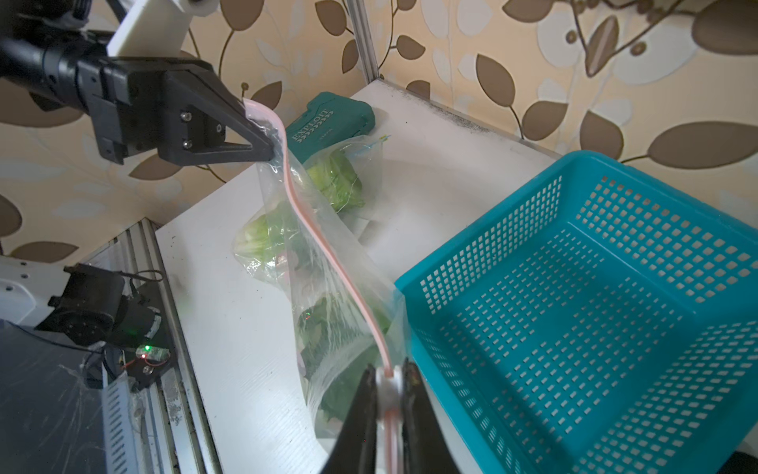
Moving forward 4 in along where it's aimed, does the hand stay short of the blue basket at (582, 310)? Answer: yep
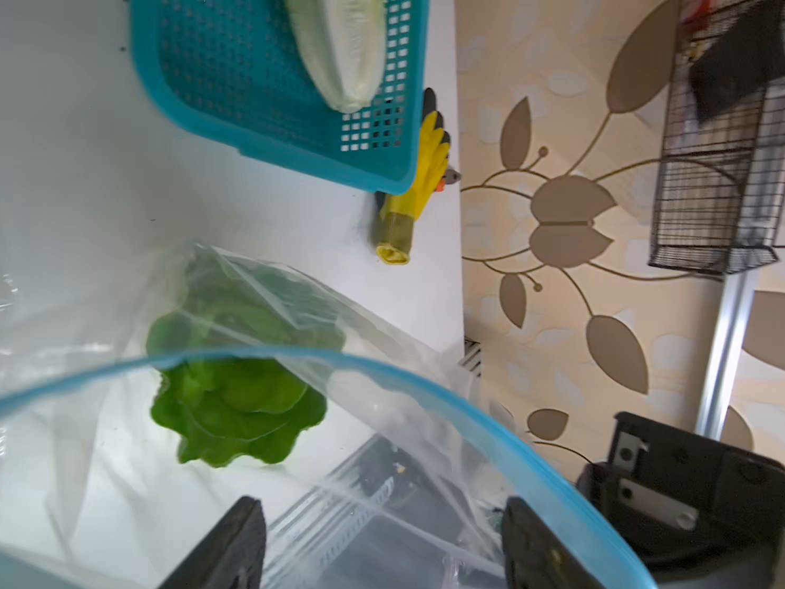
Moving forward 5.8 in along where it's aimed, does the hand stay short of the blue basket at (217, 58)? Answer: yep
